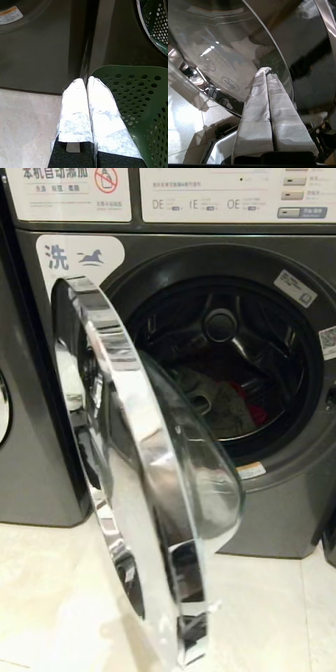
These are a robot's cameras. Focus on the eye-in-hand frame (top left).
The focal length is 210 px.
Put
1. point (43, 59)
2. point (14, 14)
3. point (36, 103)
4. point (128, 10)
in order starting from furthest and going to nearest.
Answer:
point (36, 103)
point (43, 59)
point (14, 14)
point (128, 10)

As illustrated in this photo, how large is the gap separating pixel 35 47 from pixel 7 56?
0.124m

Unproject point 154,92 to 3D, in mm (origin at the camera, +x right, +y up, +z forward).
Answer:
(222, -29, 696)

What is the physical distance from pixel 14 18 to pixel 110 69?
33.9cm

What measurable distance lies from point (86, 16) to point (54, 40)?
0.423 ft

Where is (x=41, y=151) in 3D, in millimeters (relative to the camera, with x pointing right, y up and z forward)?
(-156, -244, 759)

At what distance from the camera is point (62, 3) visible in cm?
61.5

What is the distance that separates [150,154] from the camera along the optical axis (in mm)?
761

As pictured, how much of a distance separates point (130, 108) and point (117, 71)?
0.606 feet

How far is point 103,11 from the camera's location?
61.2cm

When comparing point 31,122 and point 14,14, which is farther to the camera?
point 31,122

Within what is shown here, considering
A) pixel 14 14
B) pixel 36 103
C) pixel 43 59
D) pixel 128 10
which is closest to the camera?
pixel 128 10

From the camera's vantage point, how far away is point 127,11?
1.906 ft

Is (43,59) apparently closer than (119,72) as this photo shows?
No

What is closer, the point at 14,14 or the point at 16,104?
the point at 14,14

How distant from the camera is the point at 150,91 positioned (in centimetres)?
69.8

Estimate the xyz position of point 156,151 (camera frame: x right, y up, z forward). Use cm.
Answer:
(24.1, -22.5, 72.6)

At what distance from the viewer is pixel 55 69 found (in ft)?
2.665

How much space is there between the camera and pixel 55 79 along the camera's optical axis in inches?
33.63

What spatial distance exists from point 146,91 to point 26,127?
461 mm

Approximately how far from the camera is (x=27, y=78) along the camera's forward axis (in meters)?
0.856

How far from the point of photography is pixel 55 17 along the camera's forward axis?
649mm

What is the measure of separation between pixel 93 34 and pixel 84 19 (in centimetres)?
5.6
